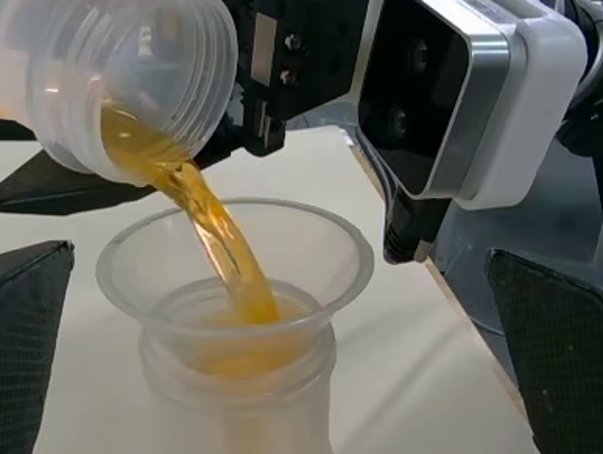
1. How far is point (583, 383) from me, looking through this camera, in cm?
7.8 cm
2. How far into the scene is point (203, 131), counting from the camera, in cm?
13.8 cm
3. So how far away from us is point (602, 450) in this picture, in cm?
7.5 cm
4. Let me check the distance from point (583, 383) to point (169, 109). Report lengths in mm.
93 mm
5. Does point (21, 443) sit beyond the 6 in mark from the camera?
no
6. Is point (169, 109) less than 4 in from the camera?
no
